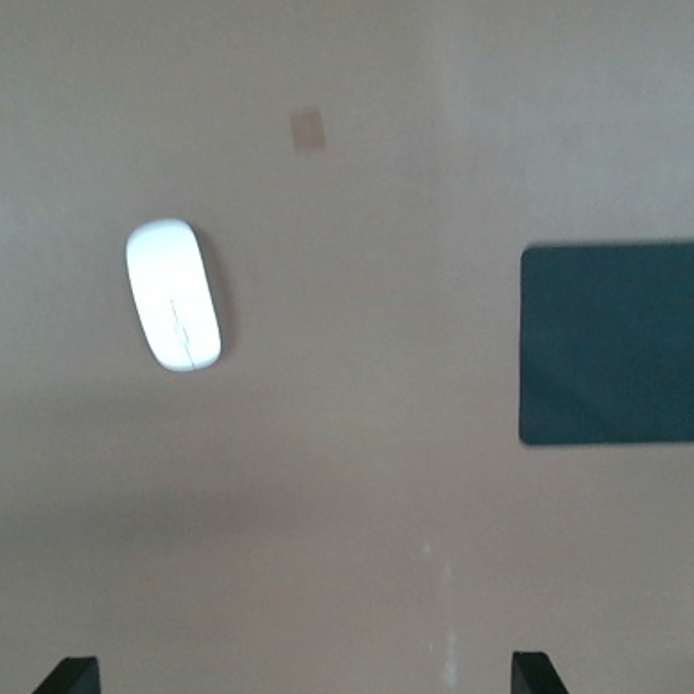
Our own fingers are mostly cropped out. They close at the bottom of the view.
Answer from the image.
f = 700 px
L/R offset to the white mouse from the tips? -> 13.8 centimeters left.
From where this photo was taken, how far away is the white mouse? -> Approximately 53.7 centimeters.
